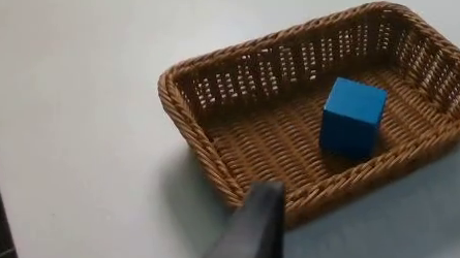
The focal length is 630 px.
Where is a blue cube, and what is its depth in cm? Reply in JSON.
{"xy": [353, 117], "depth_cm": 56.4}
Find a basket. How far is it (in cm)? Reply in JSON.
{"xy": [227, 70], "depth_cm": 61.7}
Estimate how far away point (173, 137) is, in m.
0.607
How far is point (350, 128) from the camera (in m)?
0.572
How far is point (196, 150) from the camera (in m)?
0.514
